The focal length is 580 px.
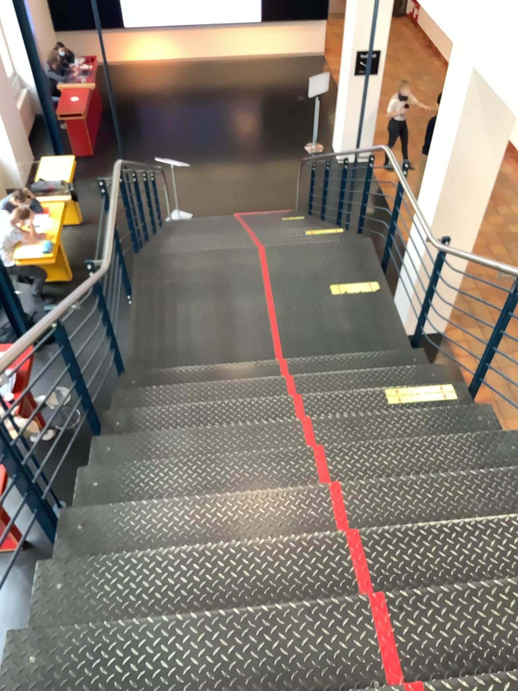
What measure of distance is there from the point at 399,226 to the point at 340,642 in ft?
12.1

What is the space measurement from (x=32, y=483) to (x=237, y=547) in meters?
0.79

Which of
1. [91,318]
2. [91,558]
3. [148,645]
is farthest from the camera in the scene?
[91,318]

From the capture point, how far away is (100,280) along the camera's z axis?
3801 millimetres

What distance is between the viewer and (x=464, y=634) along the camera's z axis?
1.72 m

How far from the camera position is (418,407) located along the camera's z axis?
330cm

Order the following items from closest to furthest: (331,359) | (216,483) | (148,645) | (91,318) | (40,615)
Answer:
1. (148,645)
2. (40,615)
3. (216,483)
4. (91,318)
5. (331,359)

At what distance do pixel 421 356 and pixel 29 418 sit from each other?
2.78 meters

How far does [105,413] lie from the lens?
133 inches

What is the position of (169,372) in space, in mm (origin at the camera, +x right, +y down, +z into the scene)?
(-611, 238, 4023)

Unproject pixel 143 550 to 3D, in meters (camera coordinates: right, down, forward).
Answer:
(-0.43, 0.79, 2.16)

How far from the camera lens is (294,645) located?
171cm

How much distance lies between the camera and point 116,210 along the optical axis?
4.38 metres

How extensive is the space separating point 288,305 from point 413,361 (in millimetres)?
1152

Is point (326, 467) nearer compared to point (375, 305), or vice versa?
point (326, 467)

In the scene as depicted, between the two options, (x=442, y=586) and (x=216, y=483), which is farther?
(x=216, y=483)

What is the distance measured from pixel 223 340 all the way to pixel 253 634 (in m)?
2.85

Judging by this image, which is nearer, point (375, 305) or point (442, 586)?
point (442, 586)

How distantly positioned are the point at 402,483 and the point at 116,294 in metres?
2.62

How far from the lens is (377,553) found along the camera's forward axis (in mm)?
2074

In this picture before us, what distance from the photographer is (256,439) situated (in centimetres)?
295

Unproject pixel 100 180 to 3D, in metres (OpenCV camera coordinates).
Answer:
(-1.19, -1.18, 4.36)

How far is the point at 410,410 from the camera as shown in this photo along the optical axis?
327 centimetres
